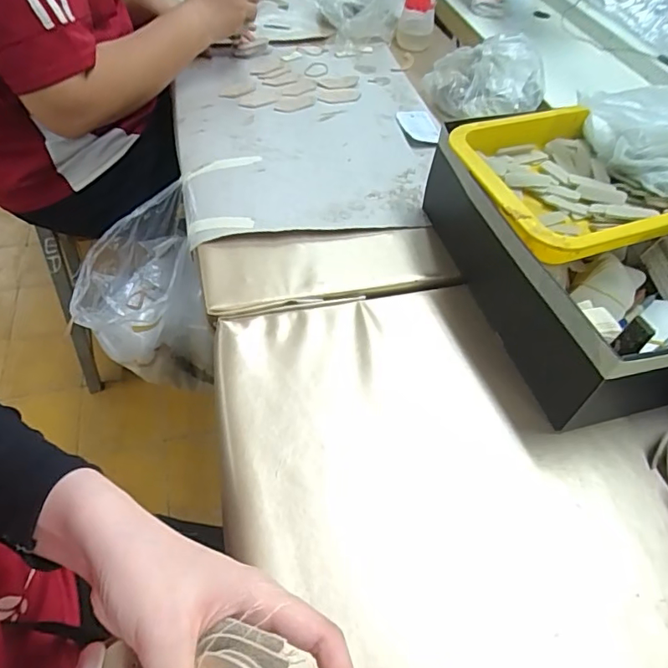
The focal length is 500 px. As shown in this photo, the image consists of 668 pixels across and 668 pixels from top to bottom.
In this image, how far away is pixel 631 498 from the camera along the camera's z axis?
41.0 centimetres

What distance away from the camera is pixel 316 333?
513 mm

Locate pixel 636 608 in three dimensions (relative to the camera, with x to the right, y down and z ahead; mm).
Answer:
(215, 195, 359)

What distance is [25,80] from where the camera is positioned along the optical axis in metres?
0.62

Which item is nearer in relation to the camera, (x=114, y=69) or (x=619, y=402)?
(x=619, y=402)

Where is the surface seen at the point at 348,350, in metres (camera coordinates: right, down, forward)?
(0.014, 0.016, 0.497)

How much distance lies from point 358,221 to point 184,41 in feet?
1.29

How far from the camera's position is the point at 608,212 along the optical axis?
1.603 ft

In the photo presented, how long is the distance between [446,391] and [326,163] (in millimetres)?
361

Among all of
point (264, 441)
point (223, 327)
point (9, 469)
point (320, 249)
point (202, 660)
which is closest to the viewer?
point (202, 660)

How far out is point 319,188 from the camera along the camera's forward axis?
623 millimetres

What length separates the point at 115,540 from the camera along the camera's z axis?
0.798ft

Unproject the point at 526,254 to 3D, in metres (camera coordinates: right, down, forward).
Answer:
(0.166, -0.068, 0.436)

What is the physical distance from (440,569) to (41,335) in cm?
134.1

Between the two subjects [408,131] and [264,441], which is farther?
[408,131]

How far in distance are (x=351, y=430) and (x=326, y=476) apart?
0.05 m

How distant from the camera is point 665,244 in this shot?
51.1cm

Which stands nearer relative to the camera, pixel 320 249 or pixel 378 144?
pixel 320 249

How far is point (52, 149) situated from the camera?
2.531 feet

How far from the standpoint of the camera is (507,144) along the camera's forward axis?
54.1 cm

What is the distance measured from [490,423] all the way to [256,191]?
387 mm

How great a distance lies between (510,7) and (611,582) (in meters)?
0.94

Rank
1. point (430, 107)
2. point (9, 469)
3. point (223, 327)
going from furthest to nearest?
point (430, 107) → point (223, 327) → point (9, 469)
